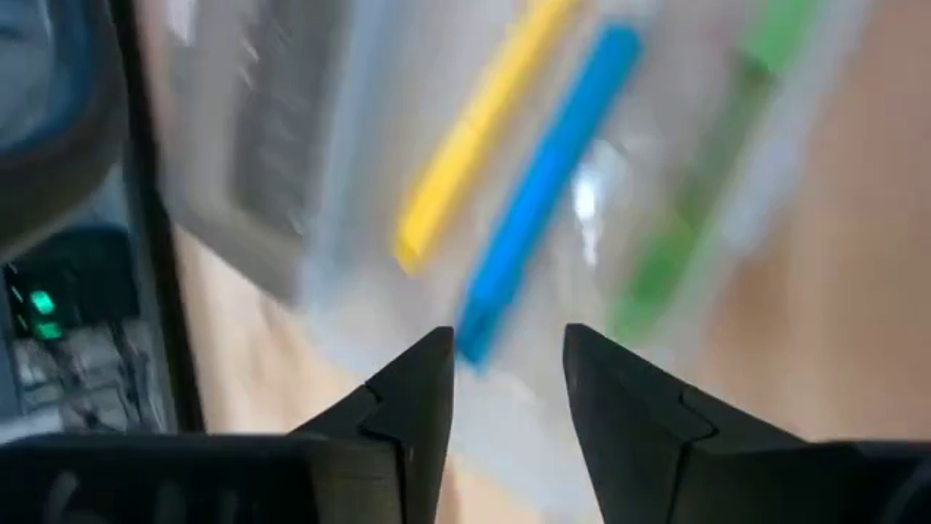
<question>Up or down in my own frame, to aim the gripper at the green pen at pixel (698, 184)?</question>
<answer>Up.</answer>
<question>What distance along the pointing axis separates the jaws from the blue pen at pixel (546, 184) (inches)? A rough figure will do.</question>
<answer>Around 2 in.</answer>
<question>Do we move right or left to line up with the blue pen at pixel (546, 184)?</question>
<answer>Right.</answer>
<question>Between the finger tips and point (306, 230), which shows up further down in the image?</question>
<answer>The finger tips.</answer>
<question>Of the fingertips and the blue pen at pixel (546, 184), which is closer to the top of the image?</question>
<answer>The blue pen at pixel (546, 184).</answer>
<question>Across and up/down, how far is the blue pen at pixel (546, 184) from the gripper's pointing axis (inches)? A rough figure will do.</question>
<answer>1 in right; 1 in up.</answer>
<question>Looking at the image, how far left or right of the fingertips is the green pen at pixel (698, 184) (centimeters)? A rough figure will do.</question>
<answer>6 cm right.</answer>
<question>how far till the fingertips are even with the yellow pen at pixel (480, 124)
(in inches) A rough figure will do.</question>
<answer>Around 3 in.</answer>
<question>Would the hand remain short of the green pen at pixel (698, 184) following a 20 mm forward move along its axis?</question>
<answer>Yes.</answer>
